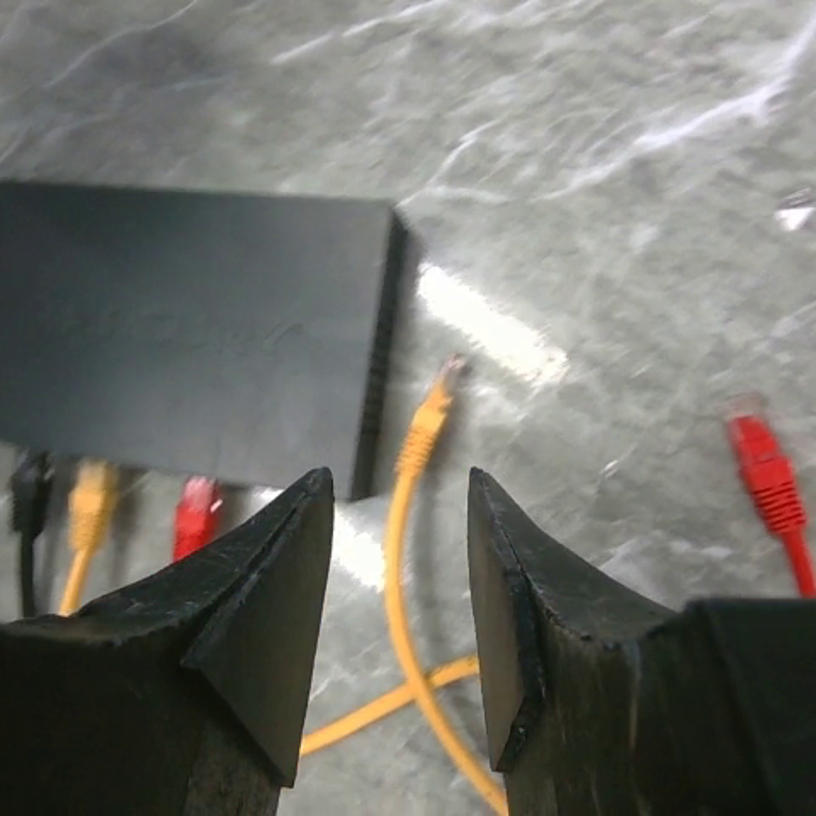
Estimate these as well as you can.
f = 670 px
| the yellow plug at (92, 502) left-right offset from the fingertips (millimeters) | left: 114 |
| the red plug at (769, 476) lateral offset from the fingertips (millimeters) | right: 109 |
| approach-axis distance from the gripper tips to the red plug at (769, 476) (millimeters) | 30 |
